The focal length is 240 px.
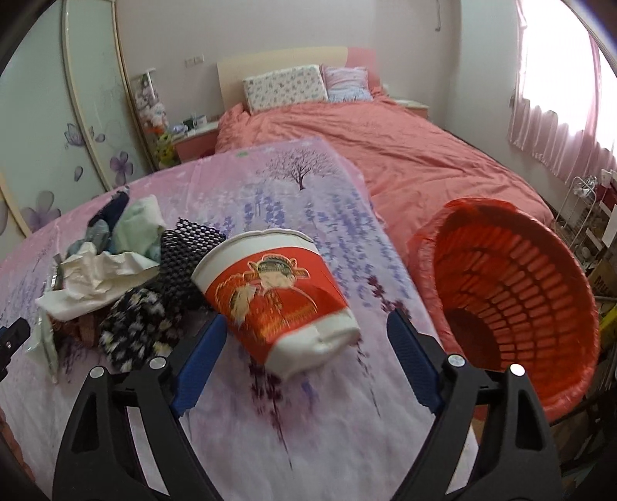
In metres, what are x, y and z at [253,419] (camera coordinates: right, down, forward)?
(-0.032, 0.097, 0.109)

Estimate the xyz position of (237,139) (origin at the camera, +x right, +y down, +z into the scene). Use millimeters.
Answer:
(-399, -628, 1194)

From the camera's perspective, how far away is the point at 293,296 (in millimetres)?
120

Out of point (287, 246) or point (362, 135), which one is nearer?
point (287, 246)

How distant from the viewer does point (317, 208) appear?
0.791ft

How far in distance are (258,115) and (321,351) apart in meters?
1.823

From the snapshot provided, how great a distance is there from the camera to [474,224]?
257 mm

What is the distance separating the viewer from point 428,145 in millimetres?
1002

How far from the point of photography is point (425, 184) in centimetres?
71.6

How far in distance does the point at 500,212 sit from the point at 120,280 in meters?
0.419

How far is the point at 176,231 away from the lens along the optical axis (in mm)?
174

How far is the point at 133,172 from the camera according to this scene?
60.75 inches

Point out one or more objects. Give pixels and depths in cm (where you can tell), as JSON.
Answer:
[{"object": "orange laundry-style basket", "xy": [513, 293]}, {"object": "orange cover", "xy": [405, 154], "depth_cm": 92.5}]

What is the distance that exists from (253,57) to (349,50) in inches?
34.51

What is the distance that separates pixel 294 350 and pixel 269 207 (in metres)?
0.176

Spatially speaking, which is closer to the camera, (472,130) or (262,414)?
(262,414)

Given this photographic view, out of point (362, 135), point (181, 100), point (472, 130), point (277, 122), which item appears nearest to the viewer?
point (362, 135)

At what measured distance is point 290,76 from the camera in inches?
61.70
